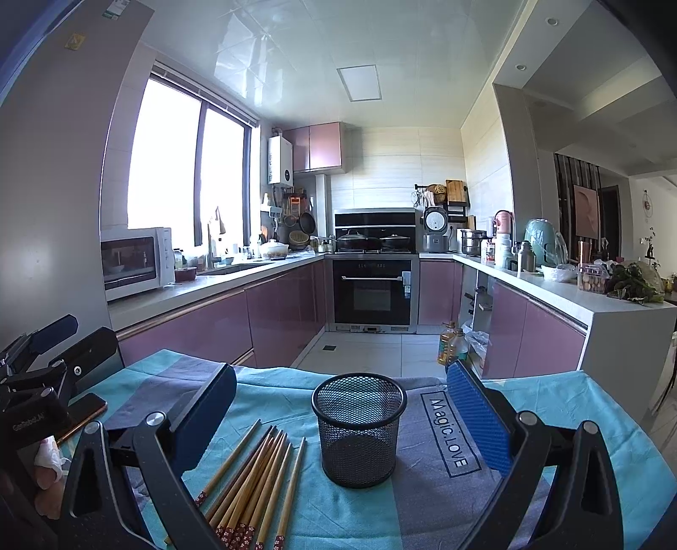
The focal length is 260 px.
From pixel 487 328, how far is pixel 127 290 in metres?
1.980

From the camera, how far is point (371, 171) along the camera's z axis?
2.784 m

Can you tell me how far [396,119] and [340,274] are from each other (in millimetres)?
1860

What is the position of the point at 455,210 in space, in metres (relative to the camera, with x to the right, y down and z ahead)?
(1.289, -0.921, 2.623)

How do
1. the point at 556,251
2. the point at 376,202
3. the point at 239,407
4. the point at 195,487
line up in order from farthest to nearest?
the point at 376,202
the point at 556,251
the point at 239,407
the point at 195,487

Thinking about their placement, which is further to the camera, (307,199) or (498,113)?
(307,199)

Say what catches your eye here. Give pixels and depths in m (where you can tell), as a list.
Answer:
- black mesh cup (358, 427)
- chopsticks (253, 478): 0.211 m
- phone (82, 416)
- oven (371, 292): 2.543 m

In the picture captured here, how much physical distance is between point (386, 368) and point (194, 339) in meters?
1.412

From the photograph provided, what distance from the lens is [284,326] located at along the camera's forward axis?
5.702 ft

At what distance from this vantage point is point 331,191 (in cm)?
294.4

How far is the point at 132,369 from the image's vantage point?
1.350ft

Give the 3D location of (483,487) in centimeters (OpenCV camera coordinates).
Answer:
(14.6, 19.8, 17.8)

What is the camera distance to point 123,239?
2.290ft

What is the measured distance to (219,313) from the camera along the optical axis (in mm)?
1049

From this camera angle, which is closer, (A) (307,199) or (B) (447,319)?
(B) (447,319)

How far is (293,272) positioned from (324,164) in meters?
1.467

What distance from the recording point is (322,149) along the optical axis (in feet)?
8.496

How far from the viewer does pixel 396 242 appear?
256.1 cm
